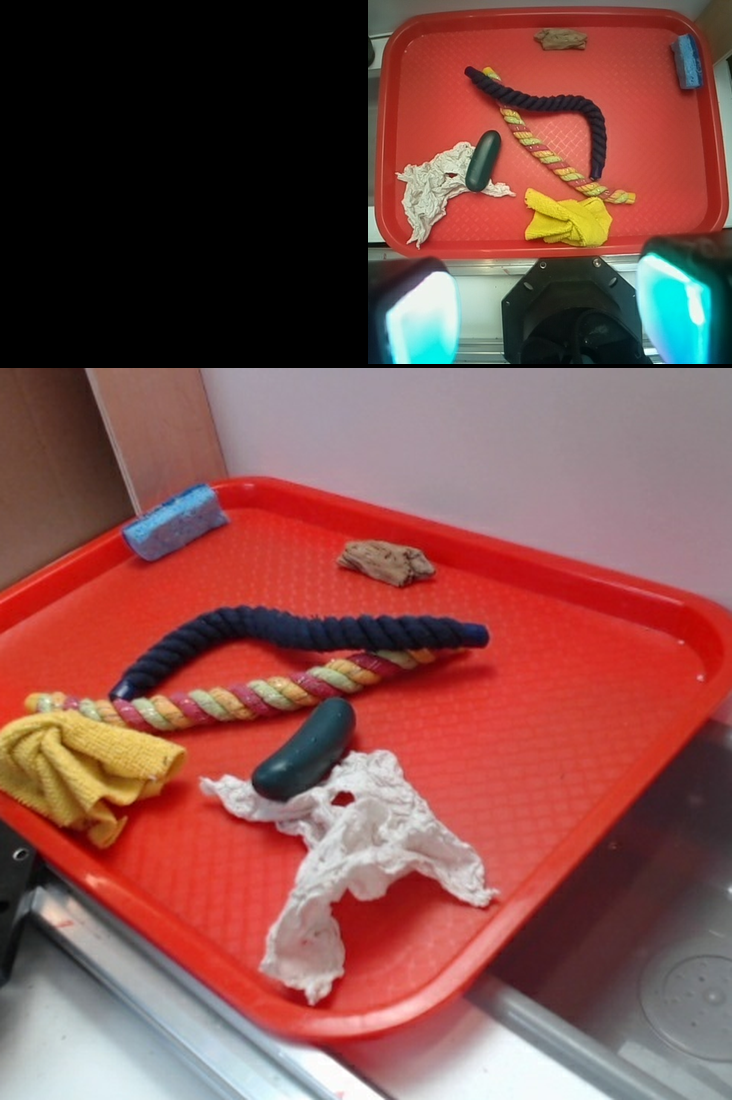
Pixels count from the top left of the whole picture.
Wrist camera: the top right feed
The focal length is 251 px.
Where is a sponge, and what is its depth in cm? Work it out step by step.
Location: (686, 61)
Opposite edges: (676, 64), (700, 59)
Span in pixels = √((700 − 676)² + (64 − 59)²) = 25 px
True span ≈ 2.8 cm
Depth = focal length × true span ÷ span in pixels = 251 × 2.8 ÷ 25 = 28.1 cm
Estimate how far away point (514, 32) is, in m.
0.317
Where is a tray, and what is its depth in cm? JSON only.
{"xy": [653, 151], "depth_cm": 30.5}
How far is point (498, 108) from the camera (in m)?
0.307
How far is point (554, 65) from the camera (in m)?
0.313
